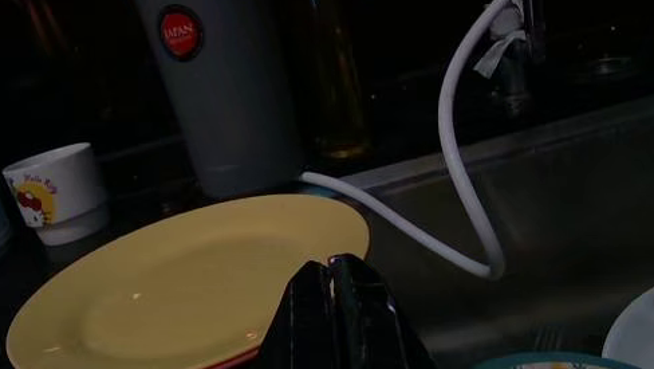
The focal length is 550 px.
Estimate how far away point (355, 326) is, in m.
0.079
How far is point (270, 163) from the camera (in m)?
0.530
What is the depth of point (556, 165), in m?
0.555
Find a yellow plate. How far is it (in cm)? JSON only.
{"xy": [176, 298], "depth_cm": 34.6}
